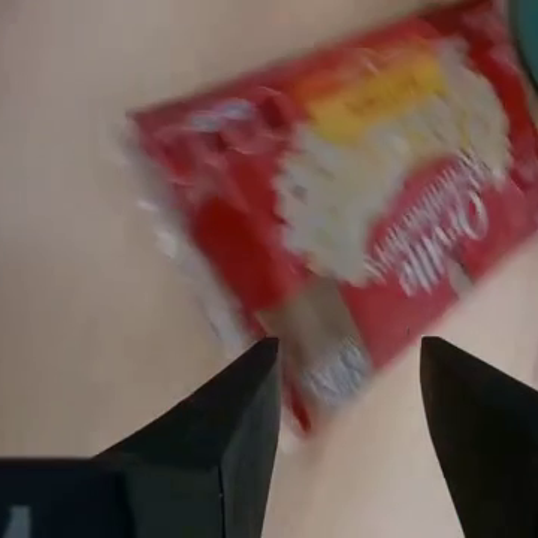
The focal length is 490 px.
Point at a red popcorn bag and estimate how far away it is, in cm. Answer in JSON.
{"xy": [354, 178], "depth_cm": 15.4}
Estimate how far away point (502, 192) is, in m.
0.193
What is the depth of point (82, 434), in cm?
12.3
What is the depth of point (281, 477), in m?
0.154
